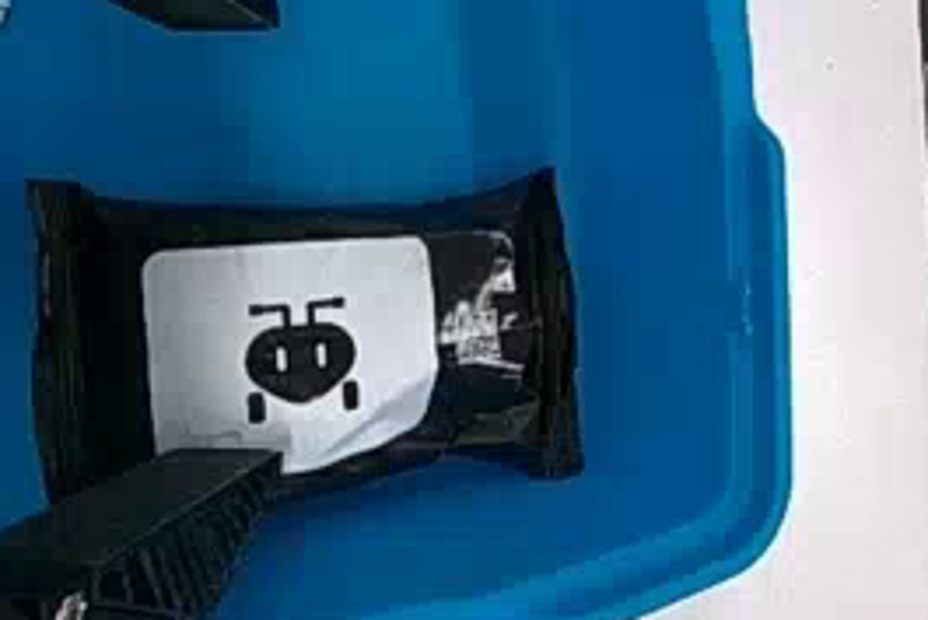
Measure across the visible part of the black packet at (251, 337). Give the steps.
Actual span ≈ 12.9 cm
Edge pixels: (36, 342), (571, 331)
Span in pixels = √((571 − 36)² + (342 − 331)²) = 535 px
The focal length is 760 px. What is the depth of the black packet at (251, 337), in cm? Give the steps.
Distance = focal length × actual span / span in pixels = 760 × 12.9 / 535 = 18.3 cm
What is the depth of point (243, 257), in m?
0.172
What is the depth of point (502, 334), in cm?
20.8
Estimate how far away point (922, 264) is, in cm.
36.1
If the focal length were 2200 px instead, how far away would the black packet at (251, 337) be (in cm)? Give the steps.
Distance = focal length × actual span / span in pixels = 2200 × 12.9 / 535 = 53.0 cm
